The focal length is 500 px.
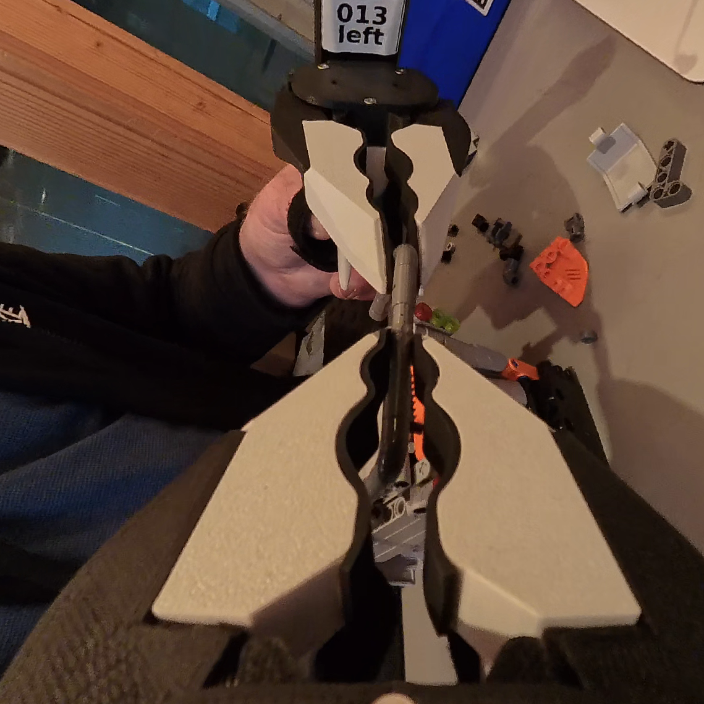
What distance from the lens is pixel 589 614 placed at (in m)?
0.059

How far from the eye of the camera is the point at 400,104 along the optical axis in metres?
0.241

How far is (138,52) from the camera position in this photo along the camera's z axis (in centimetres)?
83.1

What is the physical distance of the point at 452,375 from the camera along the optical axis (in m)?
0.109

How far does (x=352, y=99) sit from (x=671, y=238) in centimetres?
16.1

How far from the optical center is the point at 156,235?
353.3 centimetres

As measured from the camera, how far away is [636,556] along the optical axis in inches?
2.58

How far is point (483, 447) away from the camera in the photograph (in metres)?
0.088

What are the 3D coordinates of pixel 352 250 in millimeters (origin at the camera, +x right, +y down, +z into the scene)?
(1, -36, 186)

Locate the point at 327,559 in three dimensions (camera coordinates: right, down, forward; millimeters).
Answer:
(-3, 29, 69)

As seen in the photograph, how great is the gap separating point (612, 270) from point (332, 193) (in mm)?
148

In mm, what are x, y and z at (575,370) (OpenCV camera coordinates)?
(115, 10, 244)

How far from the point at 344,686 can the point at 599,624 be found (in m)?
0.033

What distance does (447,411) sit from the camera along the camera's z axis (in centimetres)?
9.8

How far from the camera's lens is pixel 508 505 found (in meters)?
0.076
